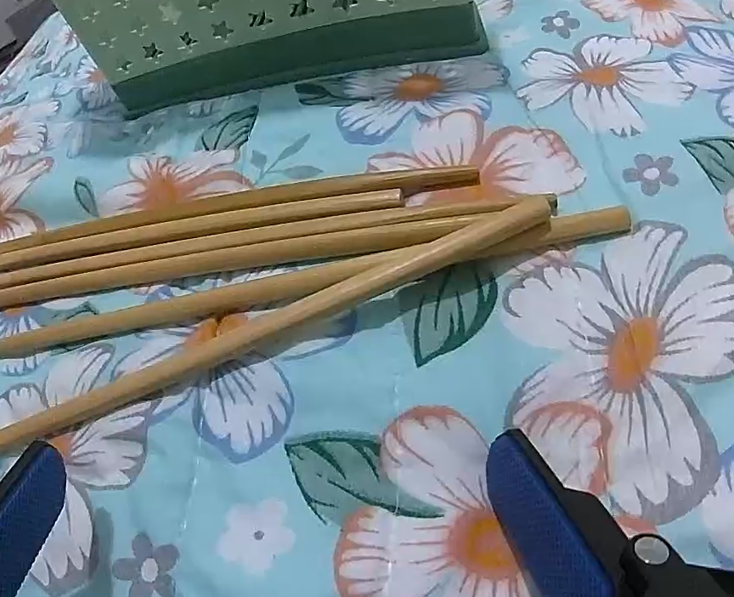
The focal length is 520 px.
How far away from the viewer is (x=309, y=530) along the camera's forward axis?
0.108 metres

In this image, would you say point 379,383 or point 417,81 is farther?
point 417,81

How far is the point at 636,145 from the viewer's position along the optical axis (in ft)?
0.484

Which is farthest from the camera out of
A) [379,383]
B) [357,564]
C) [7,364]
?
[7,364]

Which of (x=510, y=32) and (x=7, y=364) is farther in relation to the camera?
(x=510, y=32)

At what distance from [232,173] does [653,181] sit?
140 millimetres

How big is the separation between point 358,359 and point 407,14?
14.6 cm

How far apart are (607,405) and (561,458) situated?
1.7cm

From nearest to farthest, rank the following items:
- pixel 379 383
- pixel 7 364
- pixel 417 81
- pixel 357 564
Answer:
pixel 357 564 < pixel 379 383 < pixel 7 364 < pixel 417 81

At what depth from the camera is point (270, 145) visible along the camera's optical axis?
0.183 metres

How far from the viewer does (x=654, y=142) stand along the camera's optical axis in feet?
0.480

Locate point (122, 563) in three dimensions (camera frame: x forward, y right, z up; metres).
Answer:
(0.107, -0.058, -0.066)

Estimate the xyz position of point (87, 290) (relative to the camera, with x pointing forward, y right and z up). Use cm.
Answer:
(16.5, -9.7, 0.3)

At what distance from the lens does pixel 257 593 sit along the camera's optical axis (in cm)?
10.0

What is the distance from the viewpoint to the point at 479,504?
10.5 centimetres

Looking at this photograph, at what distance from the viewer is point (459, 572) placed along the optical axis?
0.097 metres

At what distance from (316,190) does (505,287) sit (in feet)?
0.220

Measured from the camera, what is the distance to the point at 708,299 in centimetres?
11.5

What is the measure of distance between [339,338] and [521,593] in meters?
0.077

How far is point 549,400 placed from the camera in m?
0.114

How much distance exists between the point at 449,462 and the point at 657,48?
0.176 meters

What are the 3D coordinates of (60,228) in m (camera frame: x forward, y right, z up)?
(0.182, -0.121, 0.029)

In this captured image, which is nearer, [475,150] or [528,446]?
[528,446]
